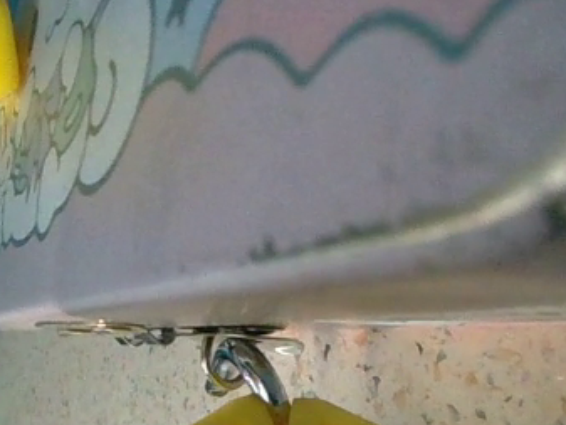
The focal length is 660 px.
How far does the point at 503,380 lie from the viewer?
109mm

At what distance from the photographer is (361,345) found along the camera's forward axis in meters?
0.140

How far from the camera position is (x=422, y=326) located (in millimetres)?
125

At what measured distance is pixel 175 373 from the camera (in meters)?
0.215

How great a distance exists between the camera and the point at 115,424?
0.256 m

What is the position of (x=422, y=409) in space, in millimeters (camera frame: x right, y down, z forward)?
(26, 36, 122)

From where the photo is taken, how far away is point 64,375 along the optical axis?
322mm

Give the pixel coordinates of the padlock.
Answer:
(241,367)

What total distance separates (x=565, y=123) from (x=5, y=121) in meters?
0.104

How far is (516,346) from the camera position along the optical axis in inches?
4.22

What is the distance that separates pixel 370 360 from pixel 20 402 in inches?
12.66

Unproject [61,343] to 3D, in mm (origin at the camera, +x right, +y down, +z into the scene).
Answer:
(-113, 67, 337)

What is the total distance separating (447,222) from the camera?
0.040 meters
